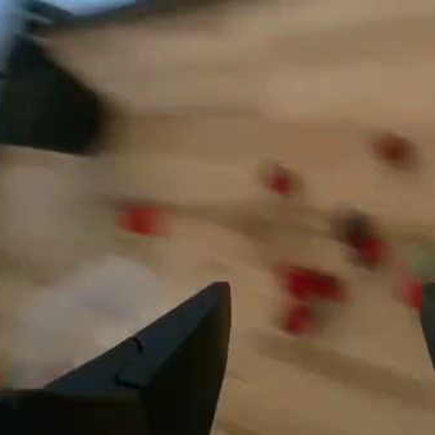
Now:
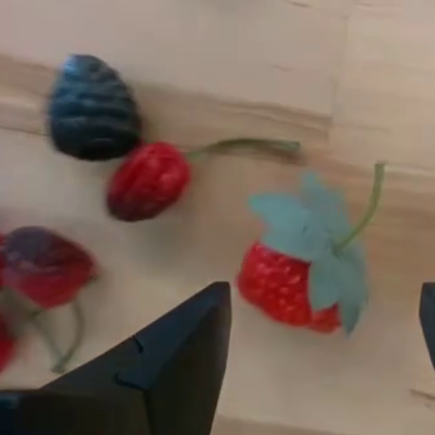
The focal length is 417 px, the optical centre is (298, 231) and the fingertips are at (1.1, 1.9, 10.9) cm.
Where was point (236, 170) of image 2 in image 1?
[410, 248]
